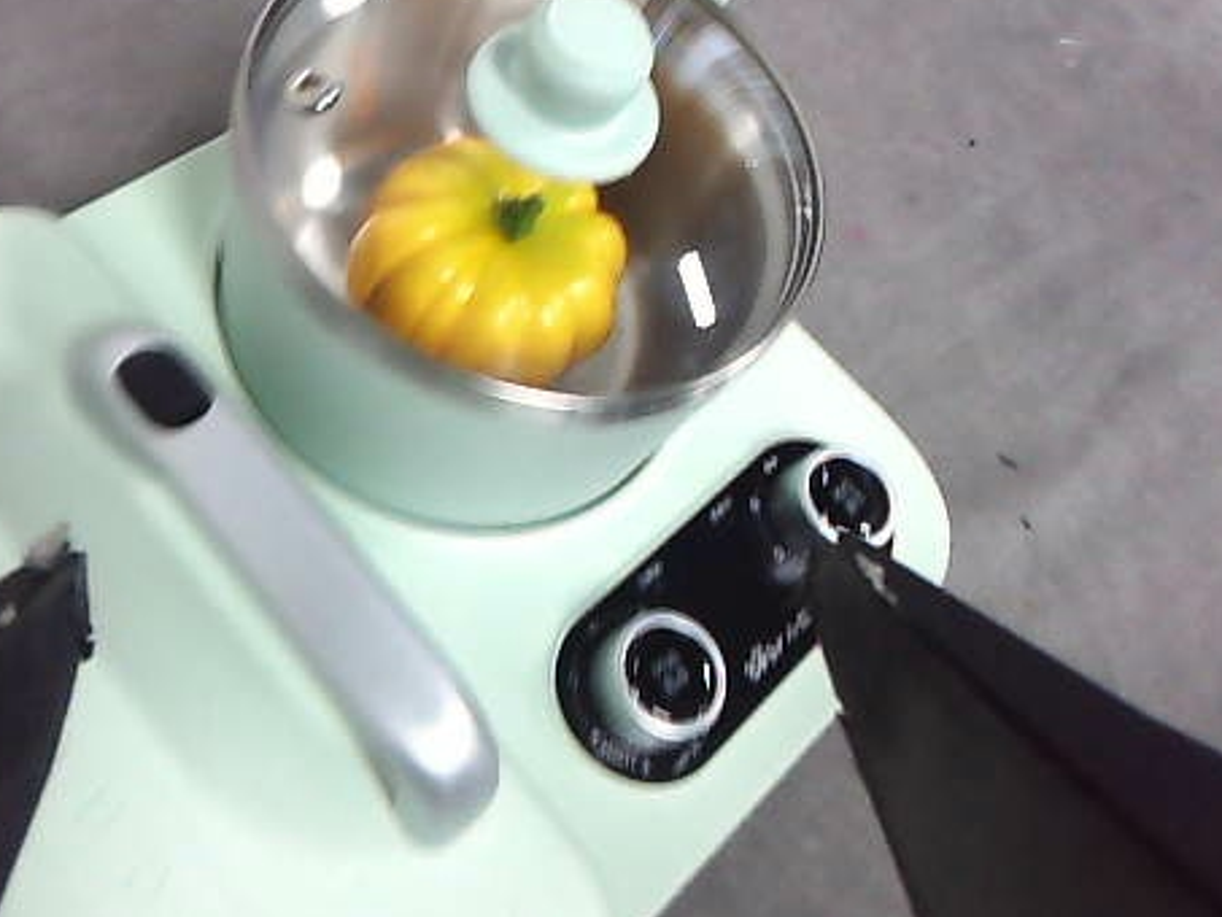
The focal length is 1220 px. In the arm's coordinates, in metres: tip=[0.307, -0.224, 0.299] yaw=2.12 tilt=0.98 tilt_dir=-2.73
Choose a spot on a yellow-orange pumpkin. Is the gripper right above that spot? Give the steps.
Yellow-orange pumpkin: pixel (492, 254)
Spot straight below the gripper: (306, 889)
Offset right in the picture: about 0.037 m
Offset up in the picture: about 0.147 m
Picture right, in the arm's axes = (cos(yaw), sin(yaw)) = (cos(2.12), sin(2.12)) = (-0.522, 0.853)
Picture up, in the arm's axes = (-sin(yaw), cos(yaw)) = (-0.853, -0.522)
Move = offset right * picture right + offset up * picture up = 0.037 * (-0.522, 0.853) + 0.147 * (-0.853, -0.522) = (-0.145, -0.045) m
New position = tip + move = (0.307, -0.224) + (-0.145, -0.045) = (0.162, -0.269) m
Distance to move = sqrt((-0.145)^2 + (-0.045)^2) = 0.152 m
Lined up (within 0.02 m)? 0.152 >= 0.02, so no
